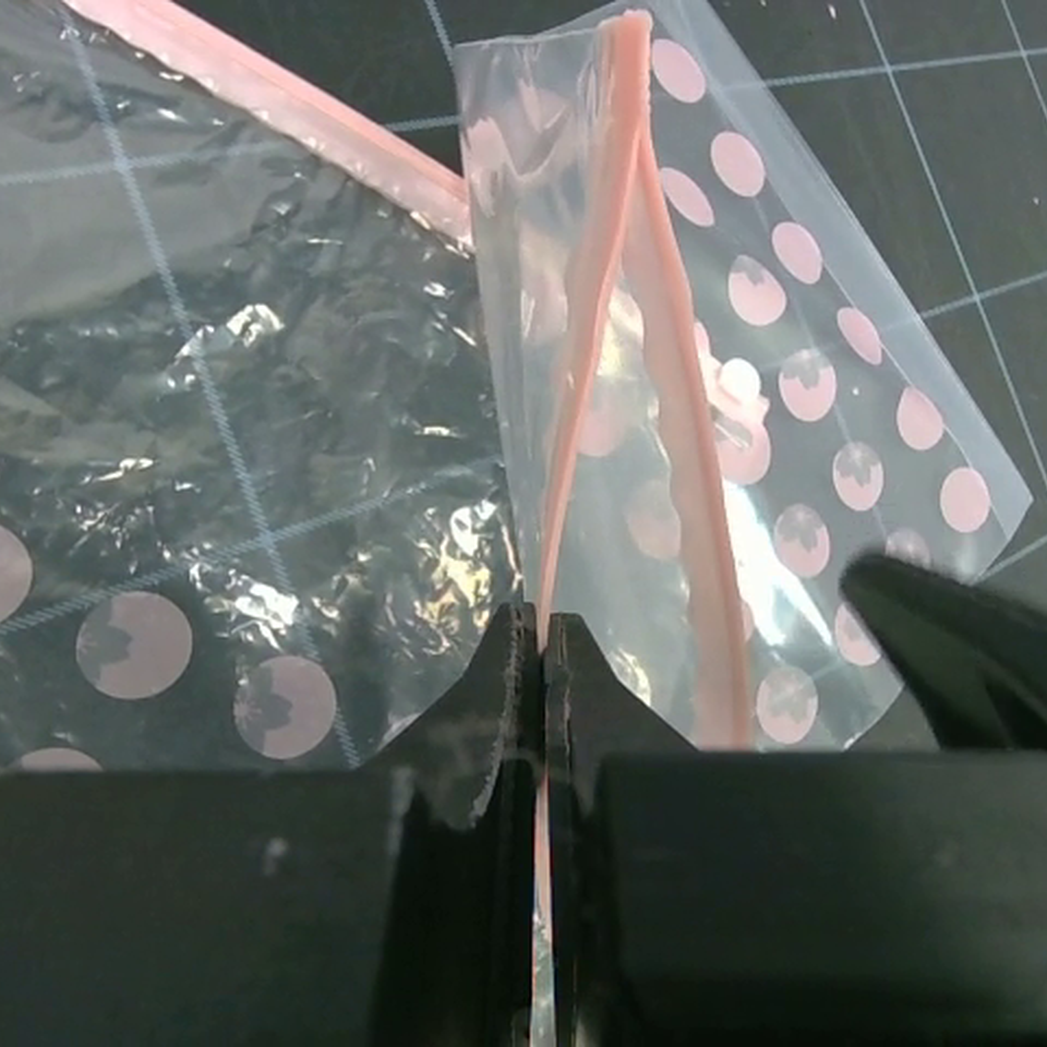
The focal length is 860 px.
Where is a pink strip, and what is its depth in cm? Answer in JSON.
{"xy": [188, 44], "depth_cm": 23.8}
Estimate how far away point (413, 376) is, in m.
0.253
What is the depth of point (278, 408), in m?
0.235
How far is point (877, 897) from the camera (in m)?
0.031
